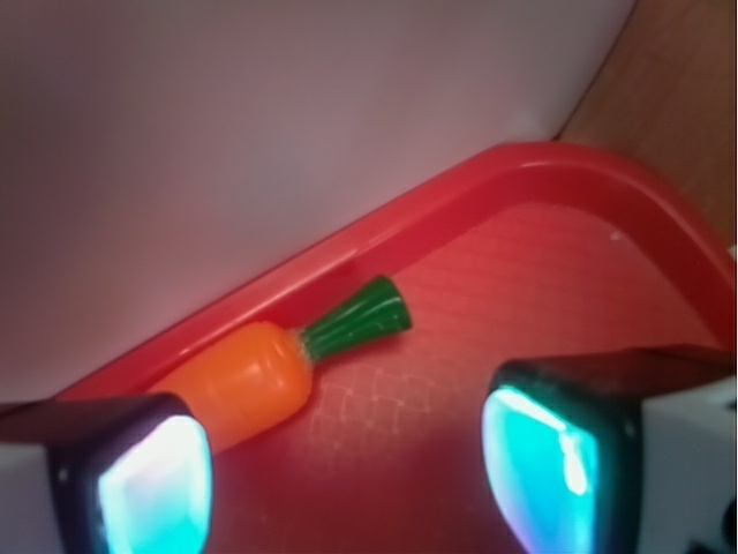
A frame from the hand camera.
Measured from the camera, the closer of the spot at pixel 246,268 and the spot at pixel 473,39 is the spot at pixel 473,39.
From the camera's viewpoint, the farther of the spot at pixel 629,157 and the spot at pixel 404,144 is the spot at pixel 629,157.
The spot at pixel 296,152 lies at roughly four inches from the camera.
